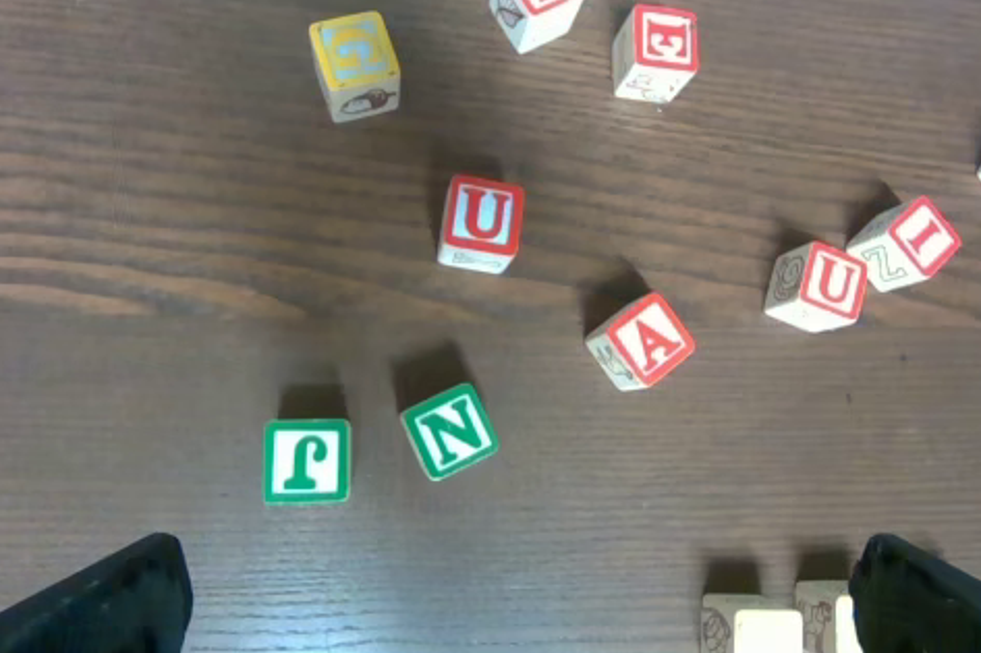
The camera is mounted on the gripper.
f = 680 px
Input: Camera-to-green-faced cube at pixel (305, 442) range? Use a full sentence.
Output: From the viewpoint of this photo, the green-faced cube at pixel (305, 442) is 24.9cm away.
Input: How far should the jaws open to grab the red-bordered cube at pixel (656, 46)? Use a full sentence.
Output: From the image, the width of the red-bordered cube at pixel (656, 46) is estimated at 3.9cm.
Input: Check whether the width of the red-lettered cube at pixel (641, 343) is under 2cm. Reply YES or NO.
Output: NO
